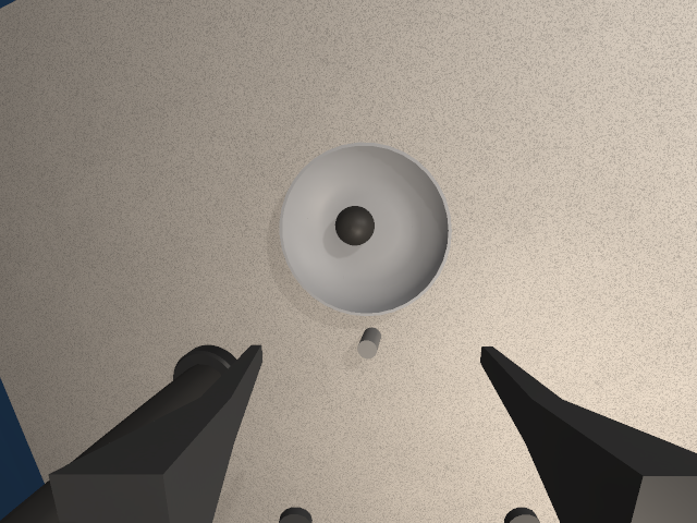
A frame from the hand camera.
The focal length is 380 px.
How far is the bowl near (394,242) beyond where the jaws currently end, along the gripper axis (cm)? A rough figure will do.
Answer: 26
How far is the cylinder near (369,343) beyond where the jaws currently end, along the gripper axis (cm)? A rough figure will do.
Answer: 23
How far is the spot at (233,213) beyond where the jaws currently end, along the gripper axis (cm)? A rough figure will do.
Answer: 31
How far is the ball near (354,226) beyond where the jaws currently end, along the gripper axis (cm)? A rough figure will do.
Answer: 23
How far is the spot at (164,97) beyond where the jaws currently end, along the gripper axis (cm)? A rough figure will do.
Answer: 33
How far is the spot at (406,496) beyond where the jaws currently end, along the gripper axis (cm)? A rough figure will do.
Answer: 25
